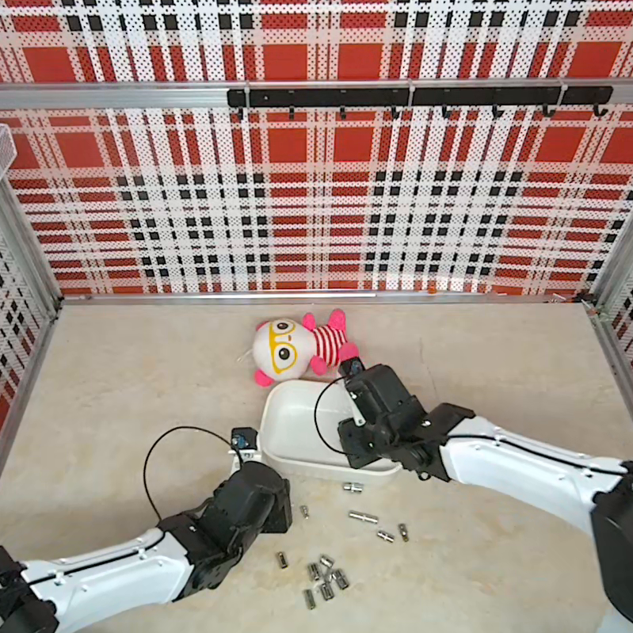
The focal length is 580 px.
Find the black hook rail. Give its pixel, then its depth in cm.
(291, 98), 89.6 cm
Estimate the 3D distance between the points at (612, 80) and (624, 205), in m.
0.272
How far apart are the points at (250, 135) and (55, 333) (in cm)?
58.0
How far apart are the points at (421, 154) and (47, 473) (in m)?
0.855
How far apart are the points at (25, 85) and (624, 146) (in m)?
1.002
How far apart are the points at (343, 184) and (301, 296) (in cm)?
30.5
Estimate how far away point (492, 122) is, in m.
0.987
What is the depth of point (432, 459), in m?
0.640
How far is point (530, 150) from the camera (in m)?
1.026
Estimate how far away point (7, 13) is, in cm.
83.5
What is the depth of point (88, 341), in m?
1.180
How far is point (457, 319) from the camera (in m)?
1.190
